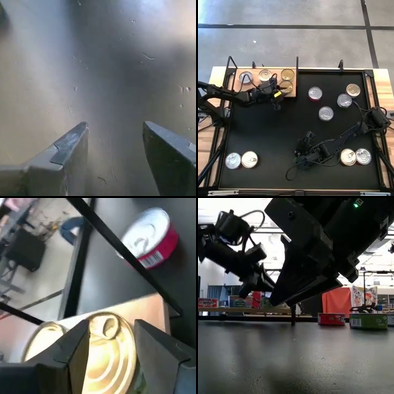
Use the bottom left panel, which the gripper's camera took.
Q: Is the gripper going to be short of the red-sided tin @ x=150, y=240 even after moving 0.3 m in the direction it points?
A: Nope.
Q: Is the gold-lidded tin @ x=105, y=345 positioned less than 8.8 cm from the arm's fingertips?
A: Yep.
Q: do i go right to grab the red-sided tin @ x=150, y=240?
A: Yep.
